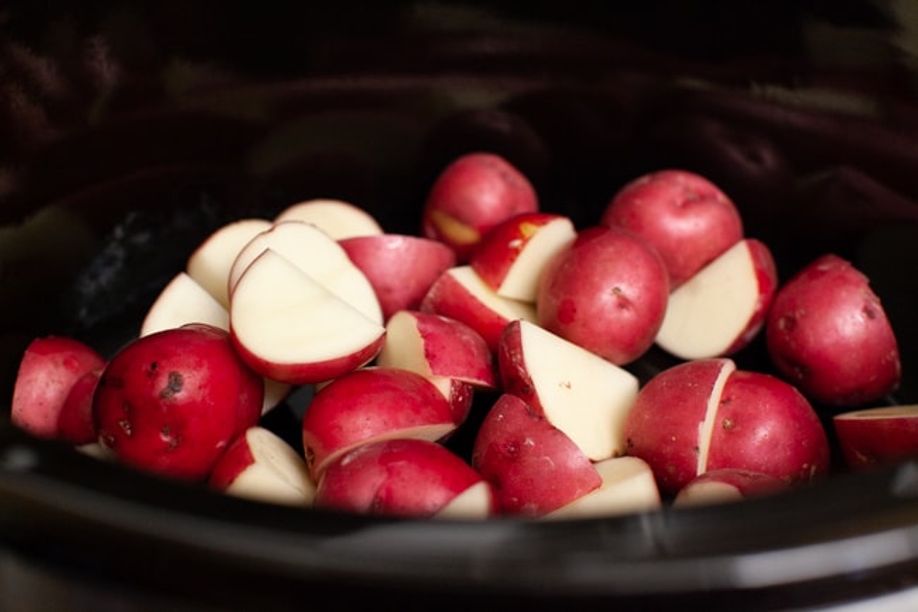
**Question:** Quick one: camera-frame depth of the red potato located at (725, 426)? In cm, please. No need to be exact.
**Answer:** It's 49 centimeters away.

